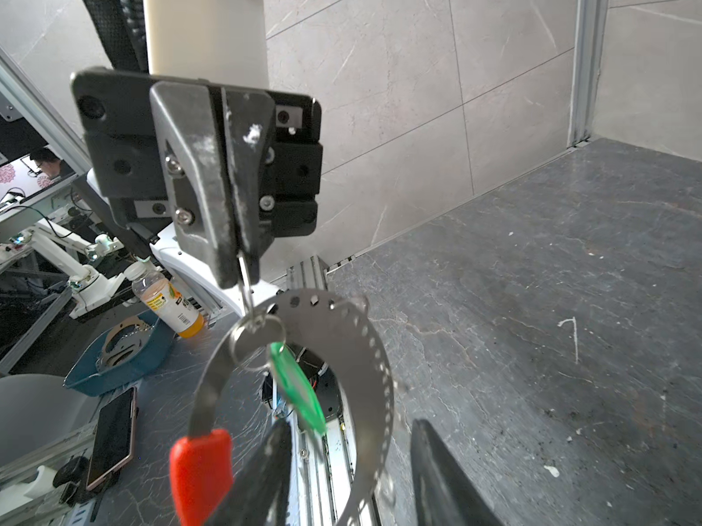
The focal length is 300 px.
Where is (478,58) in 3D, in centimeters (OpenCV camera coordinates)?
(27.0, -40.5, 62.4)

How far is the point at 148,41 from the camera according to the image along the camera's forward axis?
0.403ft

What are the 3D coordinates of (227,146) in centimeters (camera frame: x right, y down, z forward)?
(-4.3, -3.8, 10.3)

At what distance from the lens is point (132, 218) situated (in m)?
0.149

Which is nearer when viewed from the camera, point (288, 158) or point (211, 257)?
point (211, 257)

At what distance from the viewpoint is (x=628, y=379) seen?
33.9 cm

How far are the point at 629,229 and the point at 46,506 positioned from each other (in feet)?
3.454

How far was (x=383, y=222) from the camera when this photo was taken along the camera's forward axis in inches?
30.34

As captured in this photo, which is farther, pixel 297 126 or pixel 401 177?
pixel 401 177

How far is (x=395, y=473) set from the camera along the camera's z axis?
1.179ft

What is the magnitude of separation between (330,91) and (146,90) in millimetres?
548

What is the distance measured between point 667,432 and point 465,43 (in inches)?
26.05

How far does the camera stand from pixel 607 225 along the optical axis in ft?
1.646

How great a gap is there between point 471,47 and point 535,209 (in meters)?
0.340

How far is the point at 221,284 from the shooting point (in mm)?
86

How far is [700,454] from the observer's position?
27.9 centimetres

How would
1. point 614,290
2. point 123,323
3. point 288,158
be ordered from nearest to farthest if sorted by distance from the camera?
point 288,158 → point 614,290 → point 123,323

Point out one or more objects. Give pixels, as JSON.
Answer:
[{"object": "keyring", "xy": [372, 364]}, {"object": "red sleeve", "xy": [201, 474]}]
